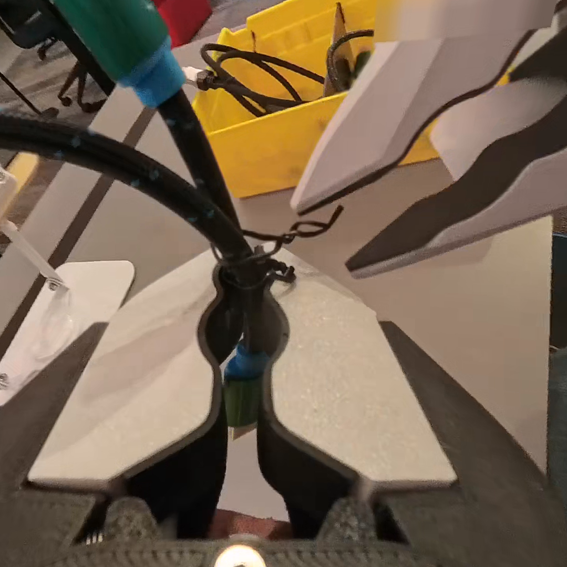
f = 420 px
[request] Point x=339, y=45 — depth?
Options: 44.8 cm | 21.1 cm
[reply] 44.8 cm
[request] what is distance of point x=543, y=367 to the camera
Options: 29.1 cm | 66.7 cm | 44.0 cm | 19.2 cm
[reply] 29.1 cm
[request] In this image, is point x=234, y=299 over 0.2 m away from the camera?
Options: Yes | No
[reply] No
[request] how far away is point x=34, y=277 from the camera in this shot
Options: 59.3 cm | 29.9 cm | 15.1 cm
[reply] 59.3 cm
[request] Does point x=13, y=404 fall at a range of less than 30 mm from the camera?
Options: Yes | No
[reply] No
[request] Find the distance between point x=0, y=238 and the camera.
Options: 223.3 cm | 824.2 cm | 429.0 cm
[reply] 223.3 cm
